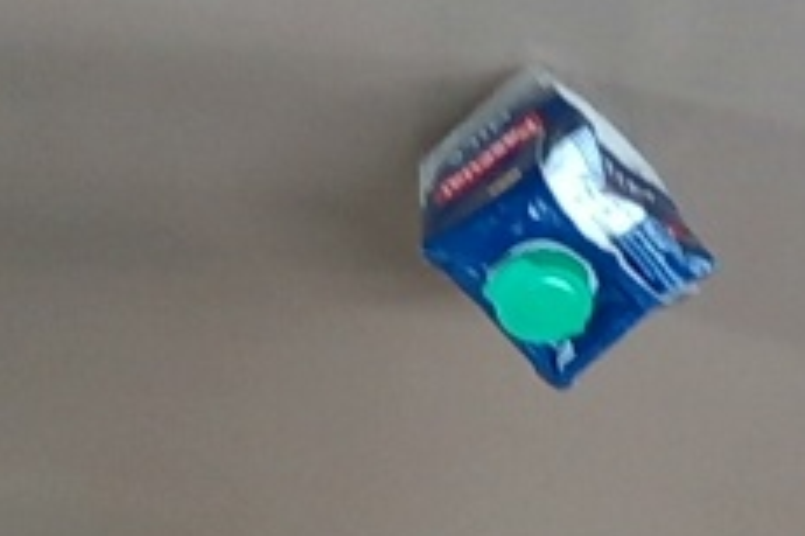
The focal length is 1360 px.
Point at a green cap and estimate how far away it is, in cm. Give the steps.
Position in the image: (544, 282)
Endpoints: (484, 292), (593, 292)
Size in pixels = 593 - 484 = 109 px
True size: about 3.3 cm
Depth = focal length * true size / size in pixels = 1360 * 3.3 / 109 = 41.2 cm
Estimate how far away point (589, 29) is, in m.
0.609
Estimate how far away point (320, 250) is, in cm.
62.1
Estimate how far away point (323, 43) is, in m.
0.608
